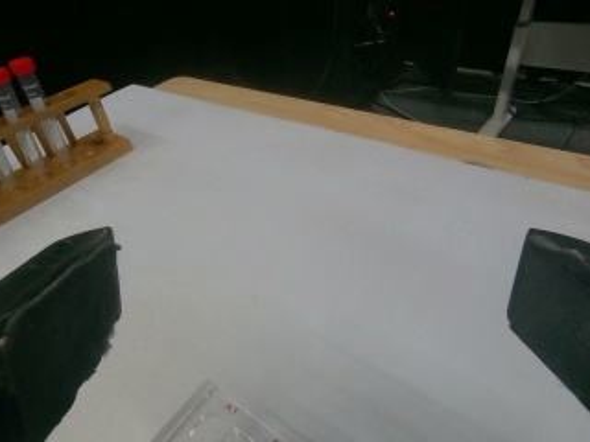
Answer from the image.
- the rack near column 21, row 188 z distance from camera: 41.1cm
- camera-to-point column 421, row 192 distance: 37.4cm
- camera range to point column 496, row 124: 160.2cm
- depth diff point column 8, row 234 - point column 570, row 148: -112.4cm
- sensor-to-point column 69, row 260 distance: 7.0cm
